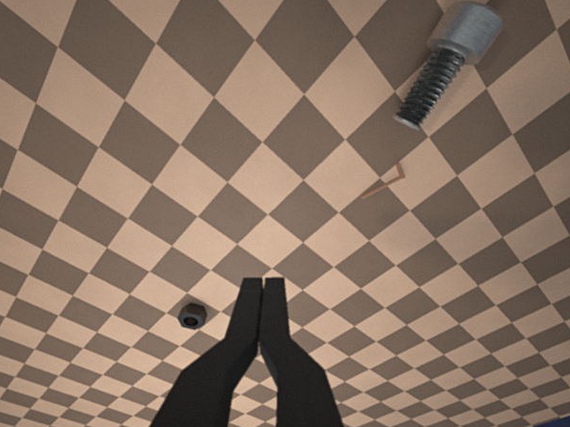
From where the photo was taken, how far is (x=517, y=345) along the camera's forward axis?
11.87 inches

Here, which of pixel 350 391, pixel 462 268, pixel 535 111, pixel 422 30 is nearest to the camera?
pixel 422 30

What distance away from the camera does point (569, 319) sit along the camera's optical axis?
27.8 cm

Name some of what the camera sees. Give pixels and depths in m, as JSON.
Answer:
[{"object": "hex key", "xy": [389, 182], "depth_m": 0.194}, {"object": "nut", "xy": [193, 312], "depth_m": 0.255}, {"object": "bolt", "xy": [451, 49], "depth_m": 0.135}]

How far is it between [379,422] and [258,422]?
209mm

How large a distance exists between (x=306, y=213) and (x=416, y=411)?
1.375ft

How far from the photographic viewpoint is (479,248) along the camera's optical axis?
0.749 ft

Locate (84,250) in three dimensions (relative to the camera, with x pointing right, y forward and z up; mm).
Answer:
(-191, 230, -35)

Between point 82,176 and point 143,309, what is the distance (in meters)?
0.156

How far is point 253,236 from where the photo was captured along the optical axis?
0.729 feet

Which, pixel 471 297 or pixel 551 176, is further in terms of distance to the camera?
pixel 471 297

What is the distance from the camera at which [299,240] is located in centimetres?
22.4

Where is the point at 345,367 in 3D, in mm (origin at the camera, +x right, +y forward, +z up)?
(84, 325, -212)

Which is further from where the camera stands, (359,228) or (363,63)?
(359,228)

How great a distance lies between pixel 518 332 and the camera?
289 mm

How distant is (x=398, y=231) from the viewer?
0.719ft

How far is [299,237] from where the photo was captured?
22.3 centimetres

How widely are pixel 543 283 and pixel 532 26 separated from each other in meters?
0.247
